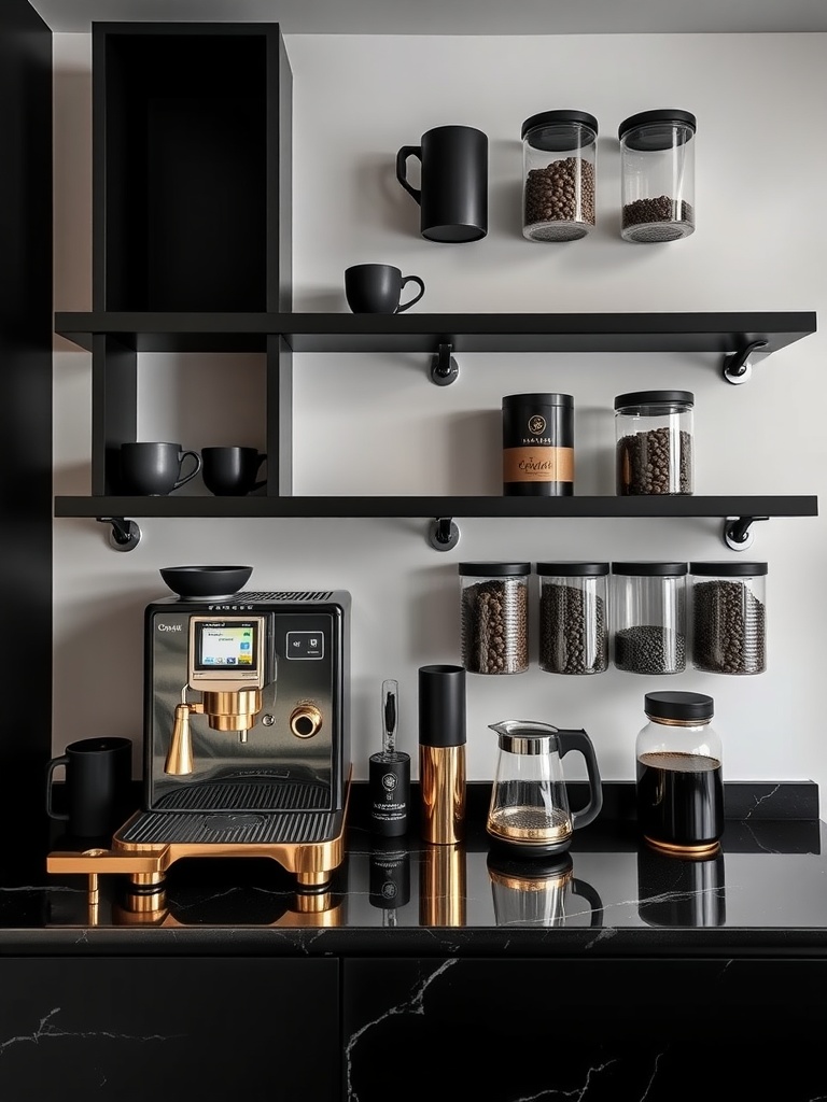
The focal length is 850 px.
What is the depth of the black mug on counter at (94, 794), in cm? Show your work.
Edge pixels: (88, 738), (88, 839)
Actual size ≈ 17.9 cm
Size in pixels = 839 − 738 = 101 px
Distance from the camera = focal length × actual size / size in pixels = 850 × 17.9 / 101 = 150.6 cm
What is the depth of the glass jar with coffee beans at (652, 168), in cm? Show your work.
Edge pixels: (658, 109), (658, 243)
Actual size ≈ 25.0 cm
Size in pixels = 243 − 109 = 134 px
Distance from the camera = focal length × actual size / size in pixels = 850 × 25.0 / 134 = 158.6 cm
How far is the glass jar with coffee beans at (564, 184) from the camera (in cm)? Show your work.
Edge pixels: (559, 110), (559, 243)
Actual size ≈ 24.7 cm
Size in pixels = 243 − 110 = 133 px
Distance from the camera = focal length × actual size / size in pixels = 850 × 24.7 / 133 = 157.9 cm
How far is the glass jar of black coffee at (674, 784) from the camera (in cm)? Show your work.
Edge pixels: (677, 691), (681, 856)
Actual size ≈ 28.8 cm
Size in pixels = √((681 − 677)² + (856 − 691)²) = 165 px
Distance from the camera = focal length × actual size / size in pixels = 850 × 28.8 / 165 = 148.4 cm
